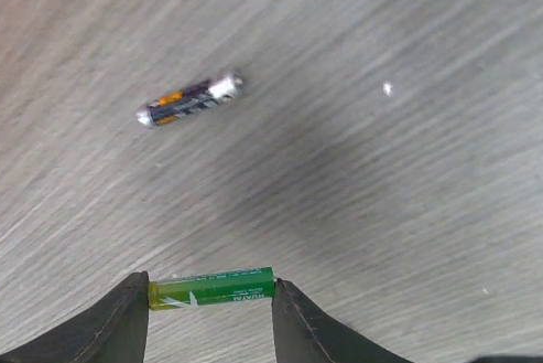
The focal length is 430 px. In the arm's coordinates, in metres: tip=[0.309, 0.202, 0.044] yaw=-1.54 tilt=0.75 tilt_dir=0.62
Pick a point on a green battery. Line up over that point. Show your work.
Green battery: pixel (247, 285)
Going straight down, the gripper lands at: (210, 290)
Error right in the image ~ 0.013 m
Error up in the image ~ 0.005 m
Image right, in the arm's axes = (cos(yaw), sin(yaw)) = (cos(-1.54), sin(-1.54)) = (0.031, -1.000)
Image up, in the arm's axes = (-sin(yaw), cos(yaw)) = (1.000, 0.031)
Move = error right * image right + error up * image up = 0.013 * (0.031, -1.000) + 0.005 * (1.000, 0.031) = (0.005, -0.013) m
Goal = tip + move = (0.309, 0.202) + (0.005, -0.013) = (0.314, 0.189) m
Distance to move = sqrt(0.005**2 + (-0.013)**2) = 0.014 m
Lined up already (within 0.02 m)? 0.014 < 0.02, so yes
